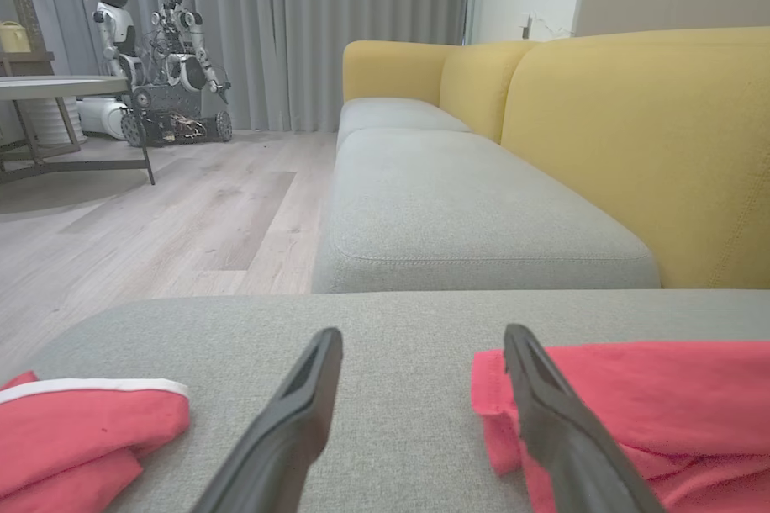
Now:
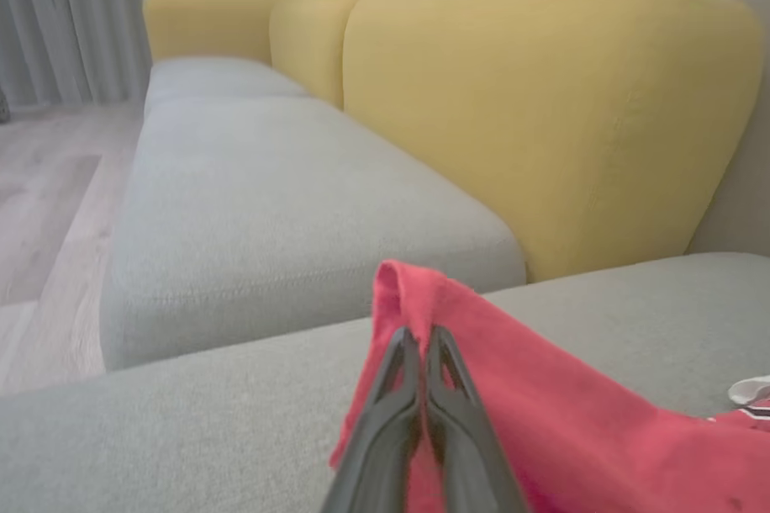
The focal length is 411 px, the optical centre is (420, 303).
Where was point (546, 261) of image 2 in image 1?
[683, 283]
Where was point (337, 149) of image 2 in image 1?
[497, 172]
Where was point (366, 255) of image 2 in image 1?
[516, 250]
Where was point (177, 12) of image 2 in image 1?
[369, 60]
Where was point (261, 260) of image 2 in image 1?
[435, 242]
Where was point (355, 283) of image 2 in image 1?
[503, 270]
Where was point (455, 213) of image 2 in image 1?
[597, 228]
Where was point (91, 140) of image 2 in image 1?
[288, 159]
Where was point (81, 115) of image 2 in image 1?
[282, 140]
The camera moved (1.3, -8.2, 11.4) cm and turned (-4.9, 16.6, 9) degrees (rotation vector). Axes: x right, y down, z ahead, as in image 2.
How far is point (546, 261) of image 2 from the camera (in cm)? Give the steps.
In image 1: (683, 283)
Lens distortion: small
Corrected for the turn = (683, 283) rotated by (4.9, -16.6, -9) degrees = (532, 224)
Parallax in y = 224 - 261 = -37 px
Pixels from centre = 224 - 303 = -79 px
Depth = (focal length × move down - pixels from centre × move ahead) / parallax = (411 × (-8.2) - (-79) × 11.4) / (-37) = (-3370.2 - (-900.6)) / (-37) = -2469.6 / (-37) = 66.7 cm
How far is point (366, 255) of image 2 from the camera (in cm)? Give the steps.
In image 1: (516, 250)
Lens distortion: small
Corrected for the turn = (516, 250) rotated by (4.9, -16.6, -9) degrees = (384, 210)
Parallax in y = 210 - 255 = -45 px
Pixels from centre = 210 - 303 = -93 px
Depth = (focal length × move down - pixels from centre × move ahead) / parallax = (411 × (-8.2) - (-93) × 11.4) / (-45) = (-3370.2 - (-1060.2)) / (-45) = -2310 / (-45) = 51.3 cm
